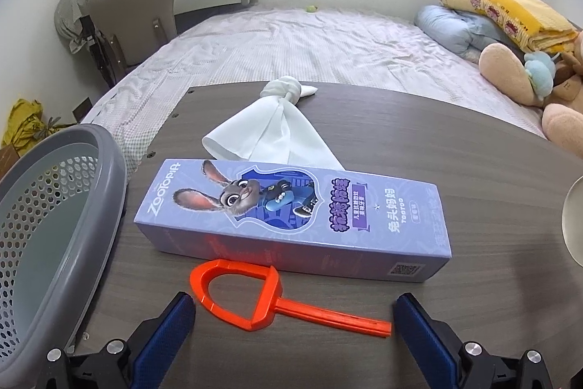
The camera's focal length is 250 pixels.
the purple toothbrush box at <286, 217> width (real): 2.0 inches
camera depth of the purple toothbrush box at <286, 217>: 4.1 inches
